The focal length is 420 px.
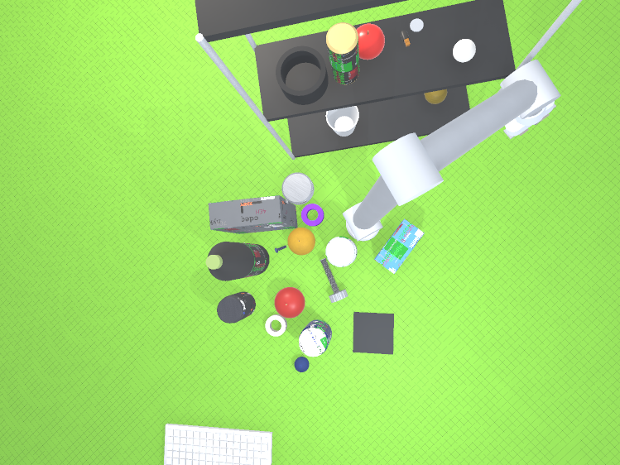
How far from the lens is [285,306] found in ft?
3.486

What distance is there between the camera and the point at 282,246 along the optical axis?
3.736 feet

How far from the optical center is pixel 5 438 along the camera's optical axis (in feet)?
4.047

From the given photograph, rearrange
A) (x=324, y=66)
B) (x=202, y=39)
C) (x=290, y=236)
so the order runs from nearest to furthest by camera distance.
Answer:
(x=202, y=39), (x=324, y=66), (x=290, y=236)

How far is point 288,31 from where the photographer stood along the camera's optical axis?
1.176 metres

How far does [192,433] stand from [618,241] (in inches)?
47.96

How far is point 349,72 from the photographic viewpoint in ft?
2.464

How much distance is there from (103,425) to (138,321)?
31.3 centimetres

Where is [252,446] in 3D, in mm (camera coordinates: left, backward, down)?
(153, -1114, 572)

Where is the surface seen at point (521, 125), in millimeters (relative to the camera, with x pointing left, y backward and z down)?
(-434, -844, -219)

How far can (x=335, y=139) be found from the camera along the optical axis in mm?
1127

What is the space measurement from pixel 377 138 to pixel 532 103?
46.0cm

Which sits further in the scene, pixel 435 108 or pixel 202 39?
pixel 435 108

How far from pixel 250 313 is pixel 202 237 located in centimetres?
25.8

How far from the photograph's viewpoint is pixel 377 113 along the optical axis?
1.115 m

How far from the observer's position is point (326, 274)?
1101 mm

